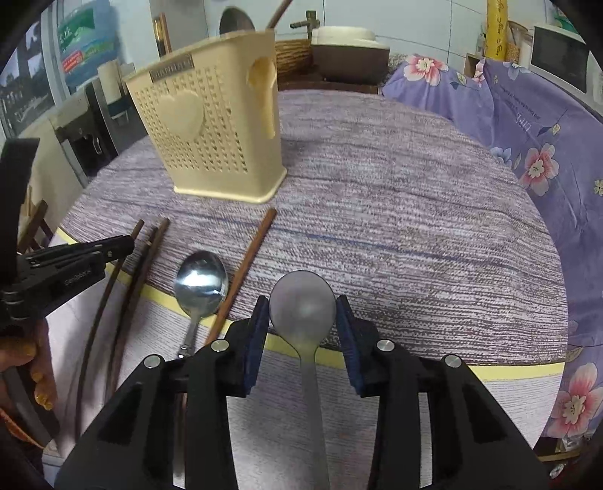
I'm trying to tell which is farther from the camera, the spot at (241, 243) or the spot at (185, 291).
Answer: spot at (241, 243)
Of the two, the spot at (255, 429) and the spot at (412, 233), which is closest to the camera?
Answer: spot at (255, 429)
For this image, determine the depth of the spot at (419, 86). [inches] Just the number.
Answer: 19.3
I need to know which of the spot at (222, 116) and the spot at (331, 391) is farther from the camera.
Answer: spot at (222, 116)
